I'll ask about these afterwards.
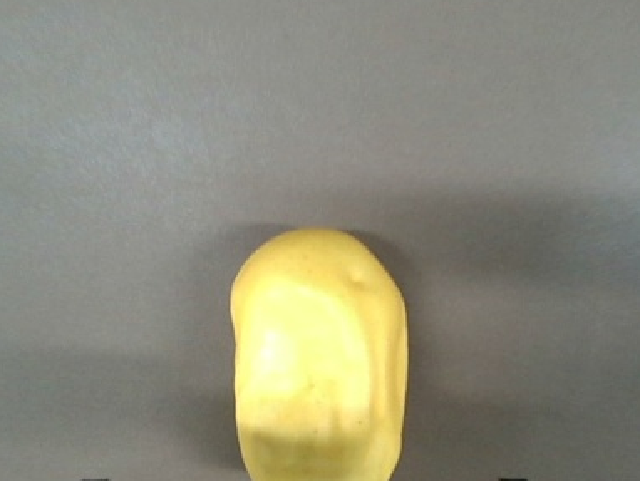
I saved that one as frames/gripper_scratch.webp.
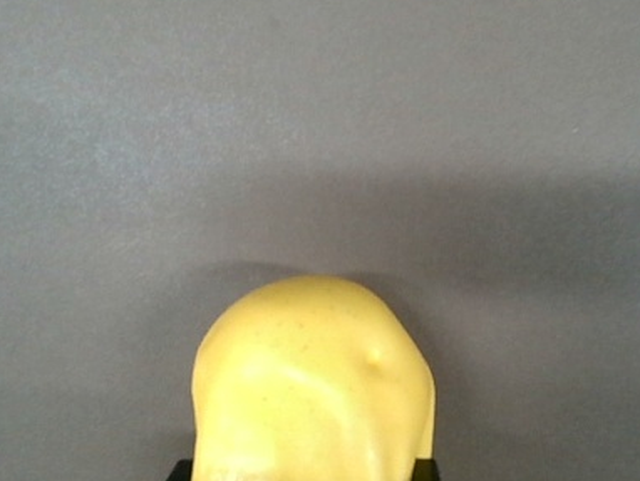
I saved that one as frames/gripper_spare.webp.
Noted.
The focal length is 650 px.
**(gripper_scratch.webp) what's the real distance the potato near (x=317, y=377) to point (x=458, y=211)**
8 cm

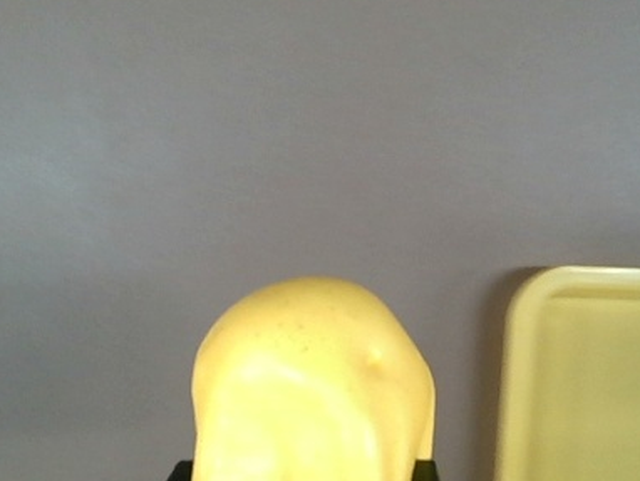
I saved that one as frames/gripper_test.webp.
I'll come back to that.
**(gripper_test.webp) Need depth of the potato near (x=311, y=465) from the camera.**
12 cm

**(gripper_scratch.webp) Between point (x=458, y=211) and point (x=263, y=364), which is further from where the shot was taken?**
Point (x=458, y=211)

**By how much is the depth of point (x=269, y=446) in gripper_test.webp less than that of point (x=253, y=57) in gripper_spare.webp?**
4 cm

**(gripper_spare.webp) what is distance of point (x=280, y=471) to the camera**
12 cm

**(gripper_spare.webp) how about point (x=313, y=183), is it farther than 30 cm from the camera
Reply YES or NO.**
NO

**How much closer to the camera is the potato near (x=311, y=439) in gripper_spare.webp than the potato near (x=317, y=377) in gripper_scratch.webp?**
6 cm

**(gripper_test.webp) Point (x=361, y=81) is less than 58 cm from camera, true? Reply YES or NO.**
YES

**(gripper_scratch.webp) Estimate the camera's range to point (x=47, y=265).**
24 cm

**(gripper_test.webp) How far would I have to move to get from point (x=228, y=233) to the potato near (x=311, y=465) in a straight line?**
31 cm

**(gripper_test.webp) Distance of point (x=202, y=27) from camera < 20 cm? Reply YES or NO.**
NO

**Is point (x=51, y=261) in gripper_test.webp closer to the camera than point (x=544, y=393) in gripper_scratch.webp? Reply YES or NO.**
NO

